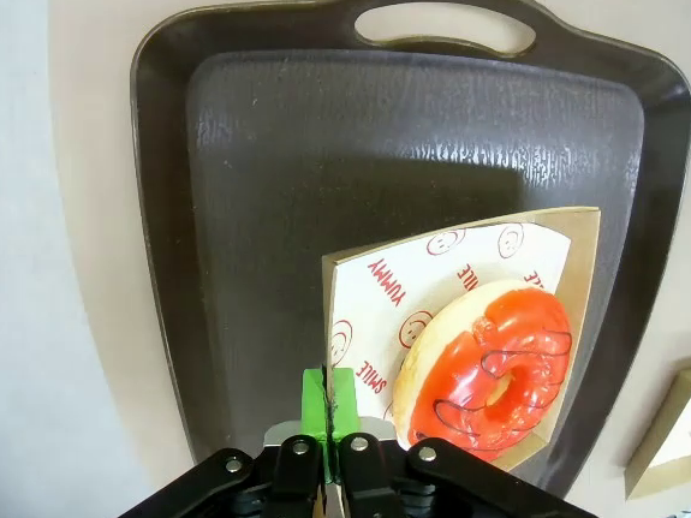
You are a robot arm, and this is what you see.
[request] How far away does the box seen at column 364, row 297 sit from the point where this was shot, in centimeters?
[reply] 14.7
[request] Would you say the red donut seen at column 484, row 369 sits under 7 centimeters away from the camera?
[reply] No
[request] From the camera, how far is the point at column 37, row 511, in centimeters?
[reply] 184.4
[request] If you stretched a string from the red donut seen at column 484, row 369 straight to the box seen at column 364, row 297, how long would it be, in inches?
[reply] 2.2
